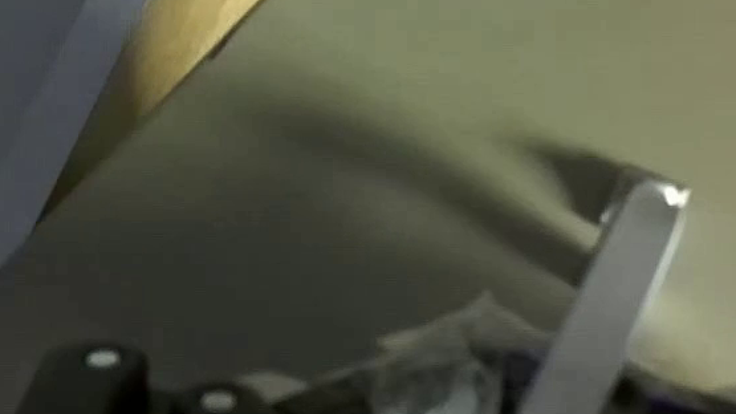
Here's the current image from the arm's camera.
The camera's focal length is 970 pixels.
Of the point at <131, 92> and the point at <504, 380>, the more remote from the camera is the point at <131, 92>.
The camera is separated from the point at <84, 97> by 41.3 cm.
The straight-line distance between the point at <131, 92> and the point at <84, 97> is 3.0 cm.
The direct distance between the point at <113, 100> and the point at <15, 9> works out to 6.3 cm.
